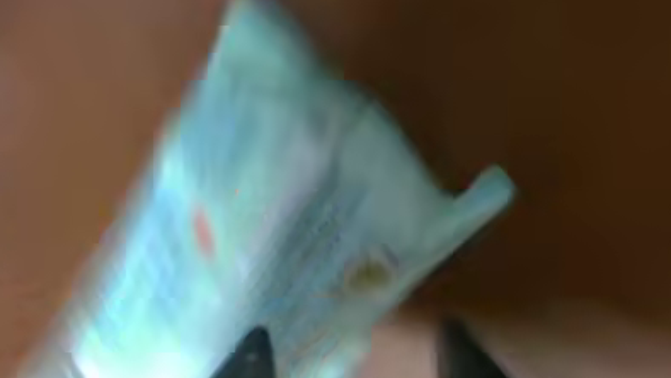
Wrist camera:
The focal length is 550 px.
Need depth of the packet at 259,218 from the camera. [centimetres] Approximately 13.6 cm.
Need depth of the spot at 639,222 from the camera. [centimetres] Approximately 11.8 cm.
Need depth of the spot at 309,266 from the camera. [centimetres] Approximately 13.2 cm.
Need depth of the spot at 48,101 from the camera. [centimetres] Approximately 15.8 cm.
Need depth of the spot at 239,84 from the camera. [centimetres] Approximately 13.8 cm.
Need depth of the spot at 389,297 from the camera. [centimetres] Approximately 12.9 cm.
